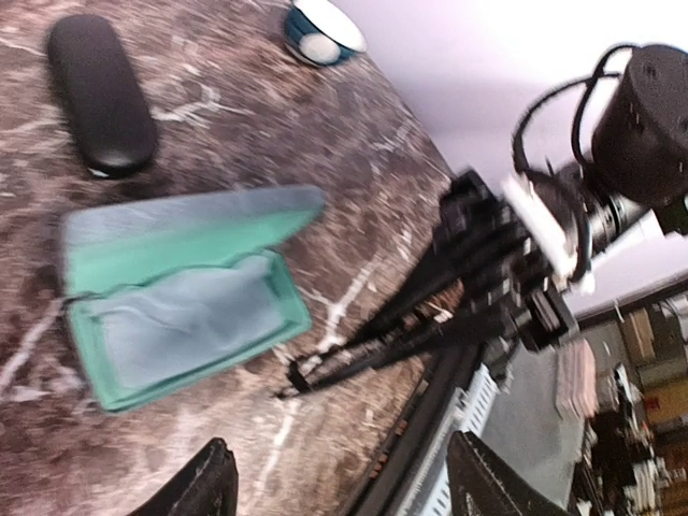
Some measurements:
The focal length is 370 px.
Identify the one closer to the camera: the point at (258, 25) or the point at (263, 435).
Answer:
The point at (263, 435) is in front.
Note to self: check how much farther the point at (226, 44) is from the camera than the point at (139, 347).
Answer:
Depth difference is 159 millimeters.
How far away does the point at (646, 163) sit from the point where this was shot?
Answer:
The point at (646, 163) sits about 111 millimeters away.
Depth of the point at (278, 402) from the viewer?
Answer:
247 millimeters or so.
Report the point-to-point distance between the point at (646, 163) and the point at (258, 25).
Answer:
About 457 millimeters, straight-line.
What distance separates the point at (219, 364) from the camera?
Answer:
Roughly 216 millimeters from the viewpoint.
